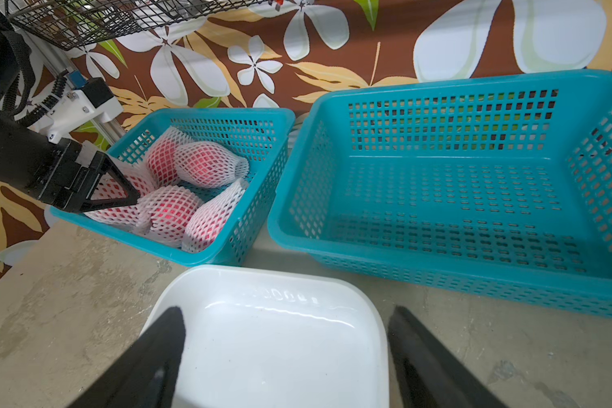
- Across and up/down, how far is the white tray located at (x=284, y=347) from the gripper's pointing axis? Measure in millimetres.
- Left by 1 millimetre, then down by 210 millimetres.
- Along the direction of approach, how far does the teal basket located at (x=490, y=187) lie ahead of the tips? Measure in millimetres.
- 251 millimetres.
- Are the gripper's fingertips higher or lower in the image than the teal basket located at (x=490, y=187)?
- In the image, the gripper's fingertips appear lower than the teal basket located at (x=490, y=187).
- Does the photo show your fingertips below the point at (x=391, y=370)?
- No.
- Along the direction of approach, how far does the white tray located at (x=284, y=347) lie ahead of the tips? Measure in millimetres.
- 123 millimetres.
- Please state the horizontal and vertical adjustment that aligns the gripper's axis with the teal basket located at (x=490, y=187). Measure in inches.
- Right by 10.6 inches, then down by 3.7 inches.
